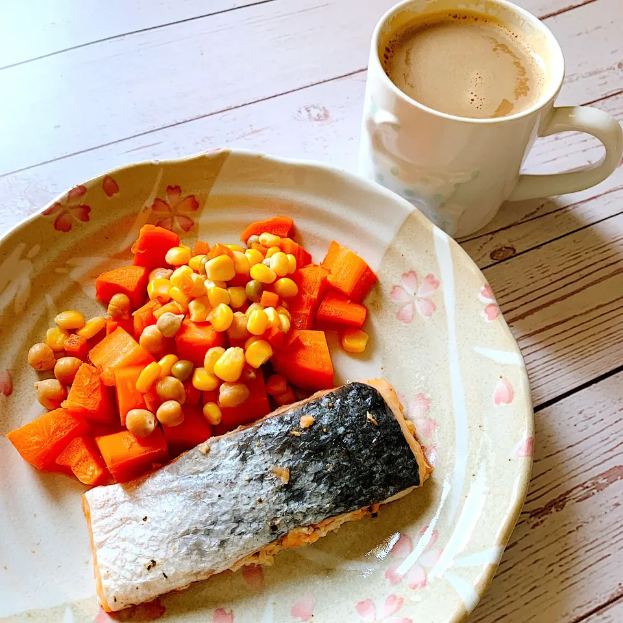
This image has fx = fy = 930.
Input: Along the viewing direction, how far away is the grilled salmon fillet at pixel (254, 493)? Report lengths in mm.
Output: 345
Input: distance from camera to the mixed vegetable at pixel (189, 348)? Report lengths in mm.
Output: 378
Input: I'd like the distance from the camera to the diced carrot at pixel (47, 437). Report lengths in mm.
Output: 355
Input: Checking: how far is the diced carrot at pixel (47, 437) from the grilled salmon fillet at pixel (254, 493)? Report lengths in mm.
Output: 83
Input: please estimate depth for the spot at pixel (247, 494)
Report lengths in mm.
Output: 345
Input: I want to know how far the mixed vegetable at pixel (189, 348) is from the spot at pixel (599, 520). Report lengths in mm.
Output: 177
